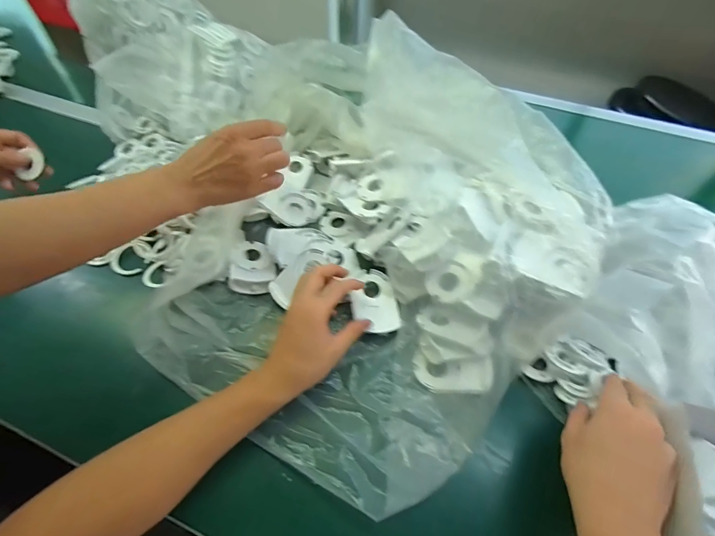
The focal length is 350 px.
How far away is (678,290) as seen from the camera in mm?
345

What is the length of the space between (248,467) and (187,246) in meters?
0.28

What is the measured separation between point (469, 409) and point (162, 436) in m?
0.30

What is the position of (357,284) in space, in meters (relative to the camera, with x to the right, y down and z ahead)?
(0.000, 0.019, 0.403)

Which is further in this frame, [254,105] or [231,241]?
[254,105]

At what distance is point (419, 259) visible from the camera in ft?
1.34

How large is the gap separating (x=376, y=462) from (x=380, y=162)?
372mm

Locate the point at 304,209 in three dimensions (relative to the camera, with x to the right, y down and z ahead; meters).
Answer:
(-0.083, -0.092, 0.549)

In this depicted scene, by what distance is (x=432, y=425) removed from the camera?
369 mm

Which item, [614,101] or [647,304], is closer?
[647,304]

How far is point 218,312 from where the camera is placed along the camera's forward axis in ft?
1.43

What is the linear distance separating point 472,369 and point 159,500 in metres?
0.32

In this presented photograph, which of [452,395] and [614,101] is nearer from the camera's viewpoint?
[452,395]

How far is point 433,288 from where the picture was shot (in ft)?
1.34

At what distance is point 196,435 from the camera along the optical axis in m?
0.31

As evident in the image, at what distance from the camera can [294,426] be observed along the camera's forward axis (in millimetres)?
369

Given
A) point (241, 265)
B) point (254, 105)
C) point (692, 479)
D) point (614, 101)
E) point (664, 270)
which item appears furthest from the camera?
point (614, 101)

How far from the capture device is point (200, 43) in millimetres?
604

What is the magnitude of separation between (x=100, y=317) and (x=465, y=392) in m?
0.54

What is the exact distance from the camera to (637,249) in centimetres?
38.9

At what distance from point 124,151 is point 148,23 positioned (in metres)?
0.29

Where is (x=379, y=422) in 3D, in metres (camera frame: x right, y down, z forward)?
(0.023, 0.159, 0.364)

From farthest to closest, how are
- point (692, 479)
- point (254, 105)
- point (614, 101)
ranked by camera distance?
point (614, 101), point (254, 105), point (692, 479)
